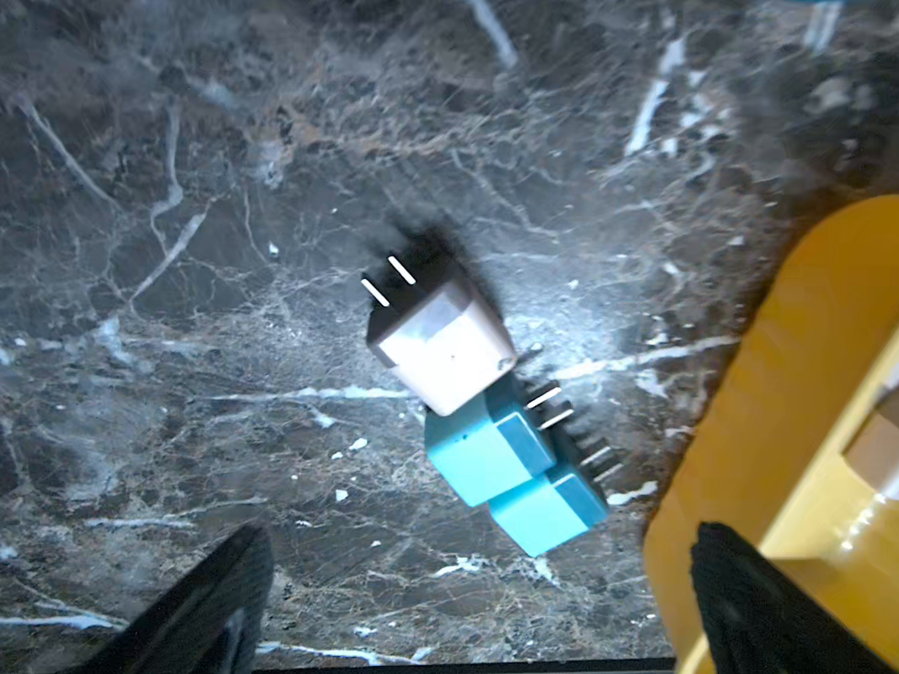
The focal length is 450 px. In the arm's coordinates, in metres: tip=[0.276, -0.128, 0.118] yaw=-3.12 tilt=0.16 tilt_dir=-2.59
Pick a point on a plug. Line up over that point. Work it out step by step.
Plug: pixel (434, 331)
Going straight down, the gripper lands at: (448, 357)
Gap right in the image ~ -0.005 m
Gap up in the image ~ 0.011 m
Image right, in the arm's axes = (cos(yaw), sin(yaw)) = (cos(-3.12), sin(-3.12)) = (-1.000, -0.022)
Image up, in the arm's axes = (-sin(yaw), cos(yaw)) = (0.022, -1.000)
Move = gap right * image right + gap up * image up = -0.005 * (-1.000, -0.022) + 0.011 * (0.022, -1.000) = (0.005, -0.011) m
Goal = tip + move = (0.276, -0.128) + (0.005, -0.011) = (0.281, -0.139) m
Distance to move = sqrt(0.005**2 + (-0.011)**2) = 0.012 m
Lined up already (within 0.02 m)? 0.012 < 0.02, so yes
